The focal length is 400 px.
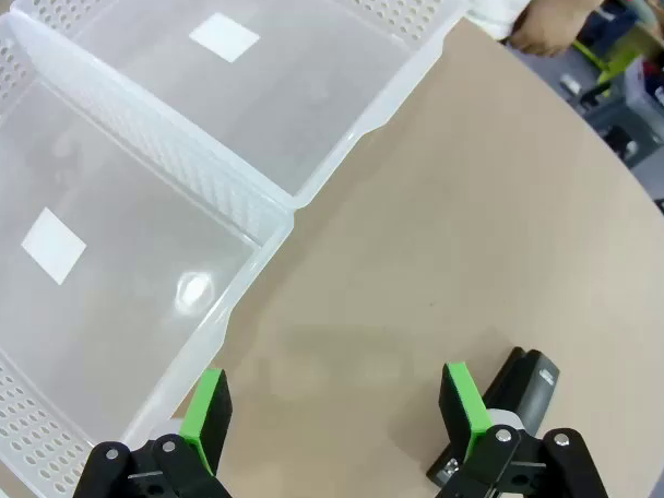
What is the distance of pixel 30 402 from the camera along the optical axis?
0.648 feet

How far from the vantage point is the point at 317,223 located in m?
0.270

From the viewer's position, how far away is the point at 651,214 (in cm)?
32.8

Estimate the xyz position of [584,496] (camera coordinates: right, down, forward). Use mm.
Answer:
(58, 56, 65)

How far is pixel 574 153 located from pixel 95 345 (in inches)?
16.78

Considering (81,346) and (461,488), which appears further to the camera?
(81,346)

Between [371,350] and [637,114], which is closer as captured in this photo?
[371,350]

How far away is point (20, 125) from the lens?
23.9cm

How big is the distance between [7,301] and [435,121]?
1.169 ft

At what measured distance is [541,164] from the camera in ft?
1.016

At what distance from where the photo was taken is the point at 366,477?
0.243 metres

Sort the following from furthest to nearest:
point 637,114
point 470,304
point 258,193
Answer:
point 637,114 → point 470,304 → point 258,193

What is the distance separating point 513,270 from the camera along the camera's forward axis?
0.287 m

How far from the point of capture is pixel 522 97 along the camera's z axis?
0.320 m

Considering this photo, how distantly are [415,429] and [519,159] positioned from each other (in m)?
0.233

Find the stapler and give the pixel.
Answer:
(514,402)

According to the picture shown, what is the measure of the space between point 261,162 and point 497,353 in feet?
0.726

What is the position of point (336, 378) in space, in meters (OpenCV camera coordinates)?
(0.003, 0.086, 0.253)
